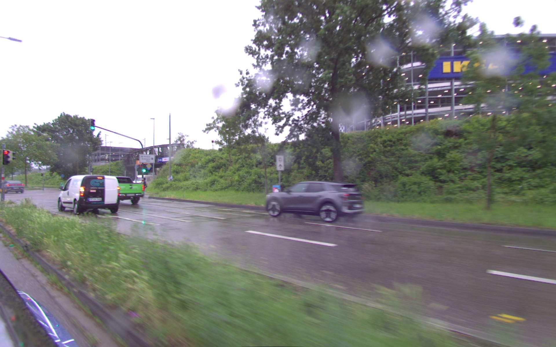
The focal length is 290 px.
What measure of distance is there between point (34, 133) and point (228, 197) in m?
57.3

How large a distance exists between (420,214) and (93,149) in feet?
270

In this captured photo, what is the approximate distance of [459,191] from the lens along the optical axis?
1697 cm

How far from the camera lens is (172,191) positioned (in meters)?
32.4

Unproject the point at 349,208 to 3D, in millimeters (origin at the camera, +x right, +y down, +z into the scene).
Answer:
(2736, 1272, 10472)

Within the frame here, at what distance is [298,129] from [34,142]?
61961 millimetres

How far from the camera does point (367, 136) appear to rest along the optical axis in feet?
94.6

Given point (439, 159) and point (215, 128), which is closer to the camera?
point (439, 159)

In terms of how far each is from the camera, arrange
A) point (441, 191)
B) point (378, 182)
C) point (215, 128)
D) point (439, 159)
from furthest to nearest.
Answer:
point (215, 128)
point (378, 182)
point (439, 159)
point (441, 191)

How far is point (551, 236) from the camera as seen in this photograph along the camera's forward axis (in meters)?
8.64

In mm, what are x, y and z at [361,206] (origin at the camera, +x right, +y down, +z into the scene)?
(3097, 1158, 10207)

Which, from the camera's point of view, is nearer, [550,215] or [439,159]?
[550,215]

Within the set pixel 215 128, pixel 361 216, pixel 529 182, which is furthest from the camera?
pixel 215 128

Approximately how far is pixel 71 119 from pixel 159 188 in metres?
52.9

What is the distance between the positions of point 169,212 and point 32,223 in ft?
27.1

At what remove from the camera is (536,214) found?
37.9ft

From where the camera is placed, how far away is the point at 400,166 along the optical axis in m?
21.6

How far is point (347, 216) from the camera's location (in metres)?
10.5

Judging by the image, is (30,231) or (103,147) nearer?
(30,231)

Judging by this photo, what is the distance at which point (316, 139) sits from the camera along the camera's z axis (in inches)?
845

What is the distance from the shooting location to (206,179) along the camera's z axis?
35710mm

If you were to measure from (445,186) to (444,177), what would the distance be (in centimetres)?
91

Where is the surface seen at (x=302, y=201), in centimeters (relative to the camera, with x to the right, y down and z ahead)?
(118, 116, 1180)
